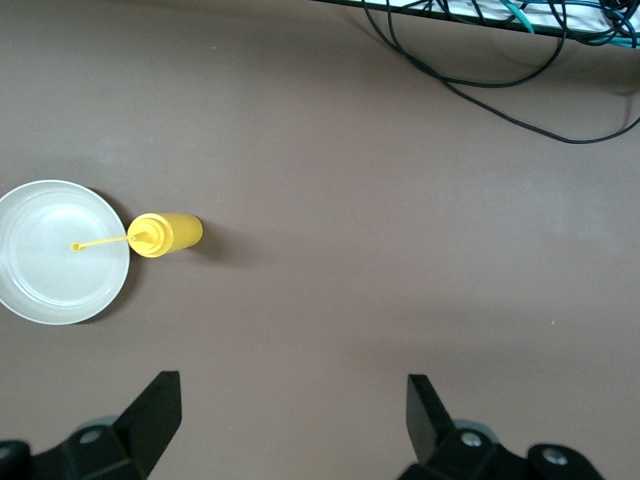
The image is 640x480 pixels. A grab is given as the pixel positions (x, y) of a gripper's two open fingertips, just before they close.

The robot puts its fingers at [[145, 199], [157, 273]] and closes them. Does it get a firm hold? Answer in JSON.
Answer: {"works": true}

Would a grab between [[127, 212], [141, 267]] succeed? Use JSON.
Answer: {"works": false, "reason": "slips"}

